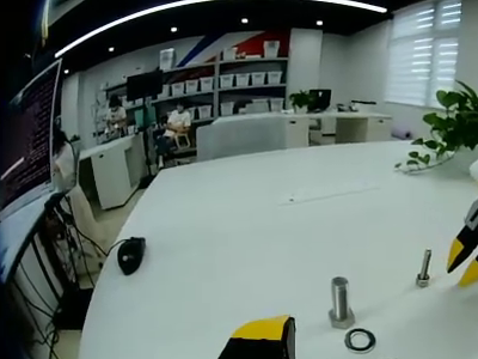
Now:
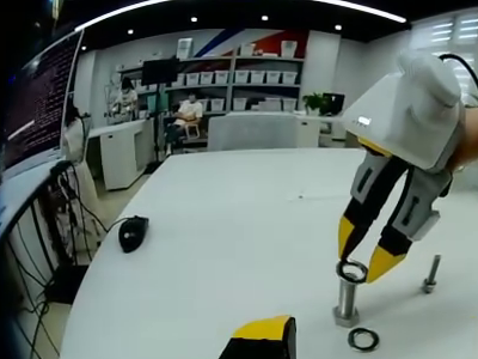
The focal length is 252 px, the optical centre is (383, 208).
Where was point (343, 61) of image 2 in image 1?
[327, 56]
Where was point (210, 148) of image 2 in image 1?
[201, 159]
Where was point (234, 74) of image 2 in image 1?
[219, 80]
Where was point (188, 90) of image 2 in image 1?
[174, 100]
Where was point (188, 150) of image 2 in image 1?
[179, 160]
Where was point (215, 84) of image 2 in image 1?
[201, 91]
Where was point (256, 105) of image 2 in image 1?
[243, 108]
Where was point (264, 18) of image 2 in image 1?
[244, 21]
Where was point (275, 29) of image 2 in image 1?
[256, 30]
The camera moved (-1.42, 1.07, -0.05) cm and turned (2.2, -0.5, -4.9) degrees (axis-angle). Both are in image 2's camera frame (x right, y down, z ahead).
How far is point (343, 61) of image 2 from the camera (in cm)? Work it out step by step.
Same point in image 1: (327, 56)
Lens distortion: too large to triangulate
Depth ≈ 519.7 cm
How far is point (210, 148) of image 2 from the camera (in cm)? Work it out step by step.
Same point in image 1: (201, 159)
Lens distortion: too large to triangulate
Depth ≈ 94.7 cm
